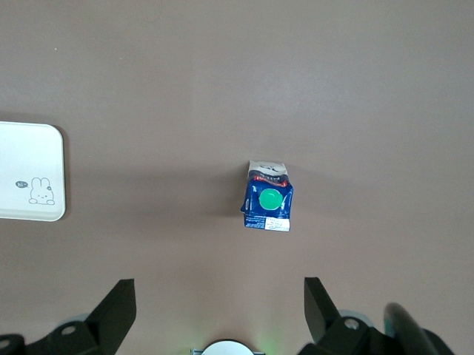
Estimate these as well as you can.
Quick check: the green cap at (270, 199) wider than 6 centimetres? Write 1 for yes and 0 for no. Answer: 0
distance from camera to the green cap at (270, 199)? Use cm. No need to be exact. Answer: 44
